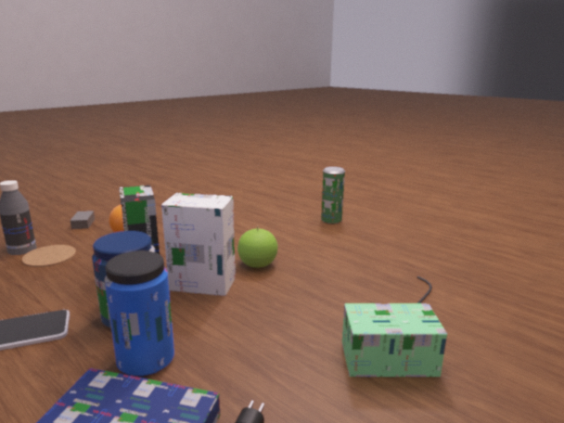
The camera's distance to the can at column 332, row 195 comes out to 41.9 inches.
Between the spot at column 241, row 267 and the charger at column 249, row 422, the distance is 16.6 inches.
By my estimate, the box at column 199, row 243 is 29.0 inches from the camera.
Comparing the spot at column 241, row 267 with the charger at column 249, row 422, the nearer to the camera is the charger at column 249, row 422.
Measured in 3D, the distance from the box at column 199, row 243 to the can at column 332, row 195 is 16.8 inches.
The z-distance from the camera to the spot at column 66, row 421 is 18.0 inches.
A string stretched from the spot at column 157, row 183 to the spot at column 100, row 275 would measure 32.3 inches.
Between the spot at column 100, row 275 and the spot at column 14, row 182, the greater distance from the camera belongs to the spot at column 14, row 182.
